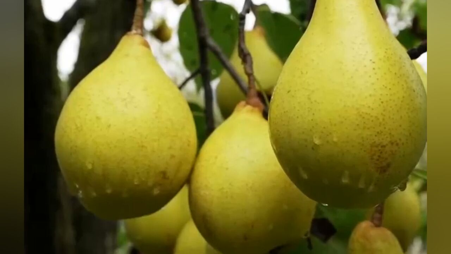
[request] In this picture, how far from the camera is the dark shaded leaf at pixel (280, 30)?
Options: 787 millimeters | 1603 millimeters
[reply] 787 millimeters
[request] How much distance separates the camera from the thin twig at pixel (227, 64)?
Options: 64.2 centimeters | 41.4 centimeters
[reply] 64.2 centimeters
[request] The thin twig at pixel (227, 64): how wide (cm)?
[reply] 0.5 centimeters
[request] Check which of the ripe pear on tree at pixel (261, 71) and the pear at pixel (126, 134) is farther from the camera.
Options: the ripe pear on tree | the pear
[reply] the ripe pear on tree
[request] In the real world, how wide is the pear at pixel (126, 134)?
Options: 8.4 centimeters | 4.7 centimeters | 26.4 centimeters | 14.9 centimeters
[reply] 8.4 centimeters
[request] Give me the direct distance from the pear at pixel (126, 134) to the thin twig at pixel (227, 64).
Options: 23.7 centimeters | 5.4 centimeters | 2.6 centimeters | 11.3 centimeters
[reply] 11.3 centimeters
